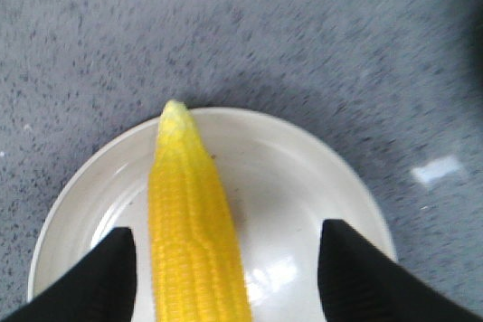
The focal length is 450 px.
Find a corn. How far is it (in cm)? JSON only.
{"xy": [203, 312], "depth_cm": 20.8}
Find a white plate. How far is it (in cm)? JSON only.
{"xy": [286, 182], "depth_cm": 26.2}
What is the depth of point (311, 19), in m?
0.28
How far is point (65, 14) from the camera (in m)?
0.28
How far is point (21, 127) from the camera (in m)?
0.27
